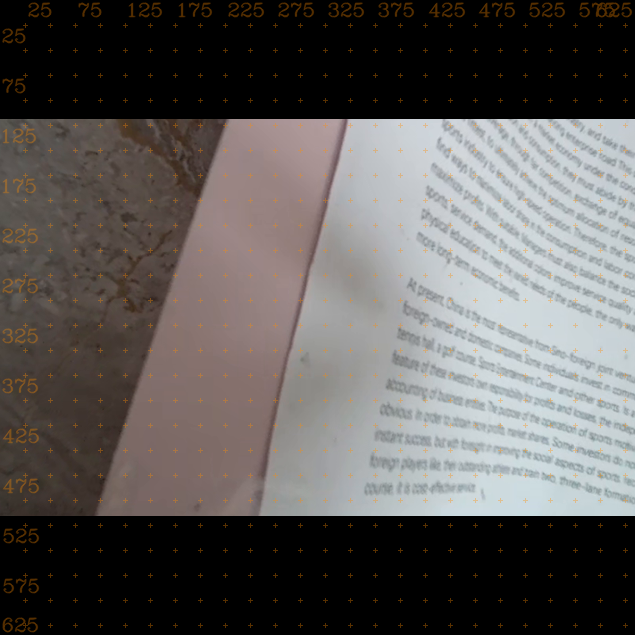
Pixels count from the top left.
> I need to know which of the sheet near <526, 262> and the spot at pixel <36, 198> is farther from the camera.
It's the sheet near <526, 262>.
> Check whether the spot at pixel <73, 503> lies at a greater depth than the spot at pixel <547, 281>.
No.
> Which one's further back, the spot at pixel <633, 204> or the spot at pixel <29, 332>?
The spot at pixel <633, 204> lies farther out.
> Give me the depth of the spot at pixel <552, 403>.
Estimated at 17.8 cm.
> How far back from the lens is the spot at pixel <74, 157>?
About 11.7 cm.
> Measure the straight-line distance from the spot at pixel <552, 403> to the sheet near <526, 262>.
I'd say 4.7 cm.
